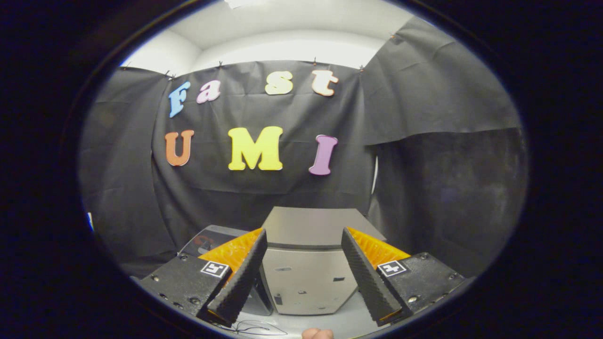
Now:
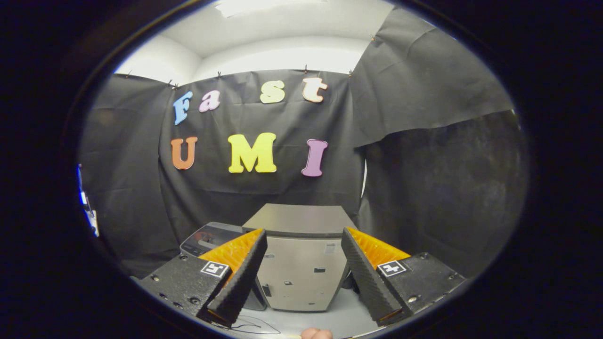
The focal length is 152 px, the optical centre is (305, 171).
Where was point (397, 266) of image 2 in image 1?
on the gripper
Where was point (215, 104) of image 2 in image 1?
[214, 95]
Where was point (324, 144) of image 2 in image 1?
[334, 140]
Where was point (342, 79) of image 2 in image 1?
[353, 73]
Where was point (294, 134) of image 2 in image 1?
[302, 129]
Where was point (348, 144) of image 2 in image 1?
[359, 142]
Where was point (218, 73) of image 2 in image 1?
[220, 63]
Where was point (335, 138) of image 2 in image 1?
[345, 135]
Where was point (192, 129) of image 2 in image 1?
[189, 121]
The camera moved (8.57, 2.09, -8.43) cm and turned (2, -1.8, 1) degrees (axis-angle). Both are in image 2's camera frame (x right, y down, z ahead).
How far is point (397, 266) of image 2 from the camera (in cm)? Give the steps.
Match in image 1: it moves with the camera, so can't triangulate
Depth ~ 6.1 cm
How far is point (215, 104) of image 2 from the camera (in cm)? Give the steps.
Match in image 1: (214, 95)
Lens distortion: too large to triangulate
Depth ~ 100.4 cm
